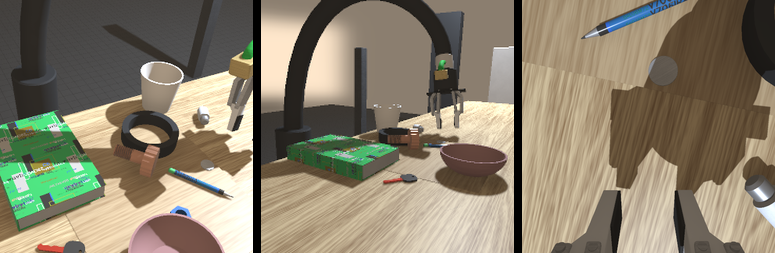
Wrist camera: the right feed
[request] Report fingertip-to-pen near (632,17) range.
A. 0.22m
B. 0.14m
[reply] B.
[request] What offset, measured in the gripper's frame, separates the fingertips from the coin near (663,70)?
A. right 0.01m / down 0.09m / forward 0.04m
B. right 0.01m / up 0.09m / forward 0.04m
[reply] B.
